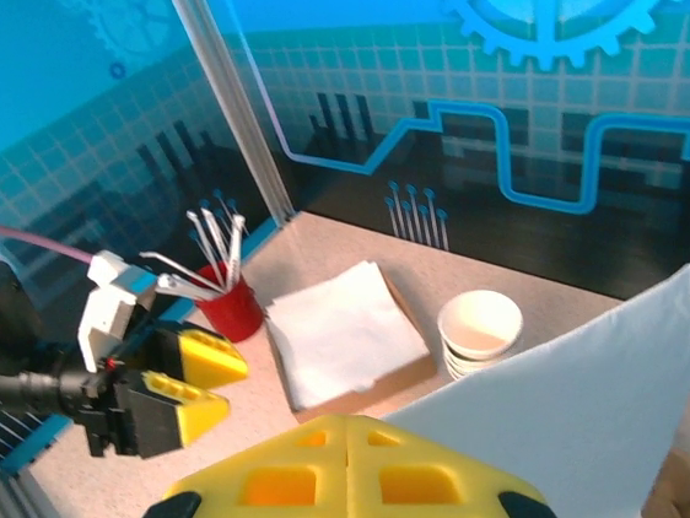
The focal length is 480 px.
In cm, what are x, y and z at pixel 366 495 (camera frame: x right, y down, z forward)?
(0.3, 3.1, 6.2)

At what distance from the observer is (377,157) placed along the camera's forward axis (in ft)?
2.76

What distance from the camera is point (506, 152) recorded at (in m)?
0.67

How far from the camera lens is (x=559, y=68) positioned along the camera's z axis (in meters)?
0.56

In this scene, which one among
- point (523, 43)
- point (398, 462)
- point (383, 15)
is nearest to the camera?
point (398, 462)

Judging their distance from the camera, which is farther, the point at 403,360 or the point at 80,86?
the point at 80,86

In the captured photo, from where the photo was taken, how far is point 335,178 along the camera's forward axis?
954 millimetres

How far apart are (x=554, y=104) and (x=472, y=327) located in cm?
29.0

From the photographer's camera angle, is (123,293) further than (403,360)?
No

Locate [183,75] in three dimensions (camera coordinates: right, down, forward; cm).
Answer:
(-30.0, -34.1, 88.6)

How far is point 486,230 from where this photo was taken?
0.79 metres

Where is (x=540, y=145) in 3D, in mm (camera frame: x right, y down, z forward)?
(257, -149, 631)

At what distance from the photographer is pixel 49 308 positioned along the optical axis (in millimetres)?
812

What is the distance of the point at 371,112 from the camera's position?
0.78 meters

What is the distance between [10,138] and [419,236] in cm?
68.4

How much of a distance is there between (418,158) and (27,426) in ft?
2.68

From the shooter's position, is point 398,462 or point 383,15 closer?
point 398,462

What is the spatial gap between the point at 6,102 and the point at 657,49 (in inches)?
32.94

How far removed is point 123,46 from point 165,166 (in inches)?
8.44

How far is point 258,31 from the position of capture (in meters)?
0.82

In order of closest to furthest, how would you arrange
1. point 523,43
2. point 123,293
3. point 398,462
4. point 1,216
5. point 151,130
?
point 398,462 → point 123,293 → point 523,43 → point 1,216 → point 151,130

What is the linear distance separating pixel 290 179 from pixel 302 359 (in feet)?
1.50

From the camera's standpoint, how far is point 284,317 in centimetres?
79.6
